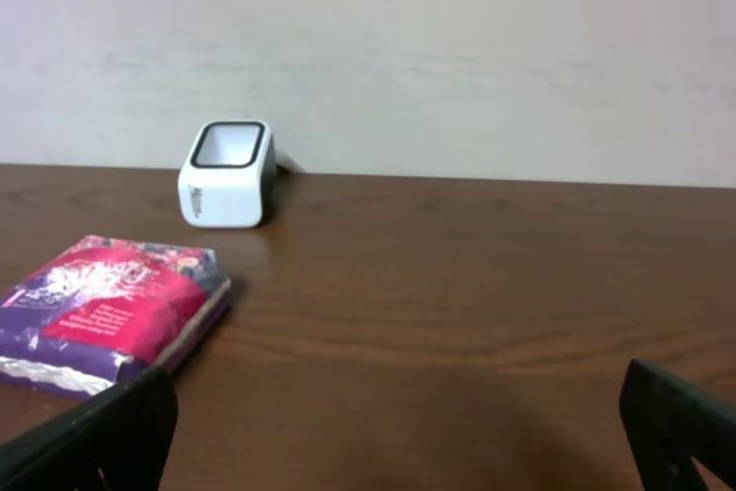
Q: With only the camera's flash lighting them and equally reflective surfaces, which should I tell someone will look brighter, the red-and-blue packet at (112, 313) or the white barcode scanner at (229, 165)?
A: The red-and-blue packet
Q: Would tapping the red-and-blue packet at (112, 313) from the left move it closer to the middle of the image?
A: Yes
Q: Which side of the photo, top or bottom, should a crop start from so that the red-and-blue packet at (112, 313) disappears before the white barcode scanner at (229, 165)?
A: Bottom
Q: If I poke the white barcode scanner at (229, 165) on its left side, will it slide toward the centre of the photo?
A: Yes
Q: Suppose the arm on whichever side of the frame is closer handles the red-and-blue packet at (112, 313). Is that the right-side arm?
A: No
